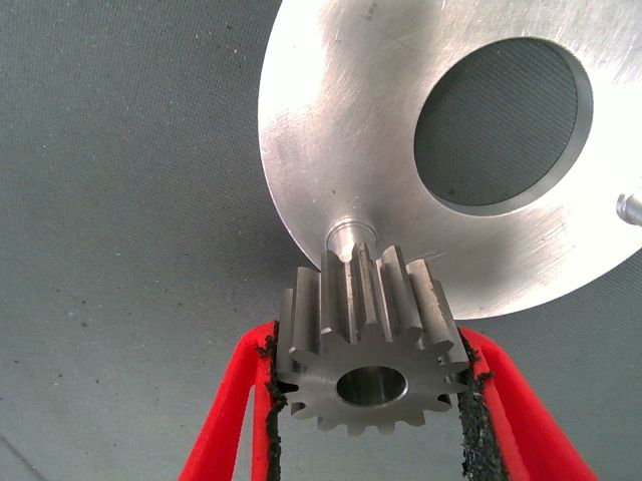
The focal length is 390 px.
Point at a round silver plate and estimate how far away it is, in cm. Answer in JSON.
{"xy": [353, 67], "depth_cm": 10.2}
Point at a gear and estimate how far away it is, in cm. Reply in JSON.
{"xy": [371, 353], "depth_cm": 7.7}
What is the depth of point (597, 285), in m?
0.147
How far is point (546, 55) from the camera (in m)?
0.106
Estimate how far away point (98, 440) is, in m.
0.186
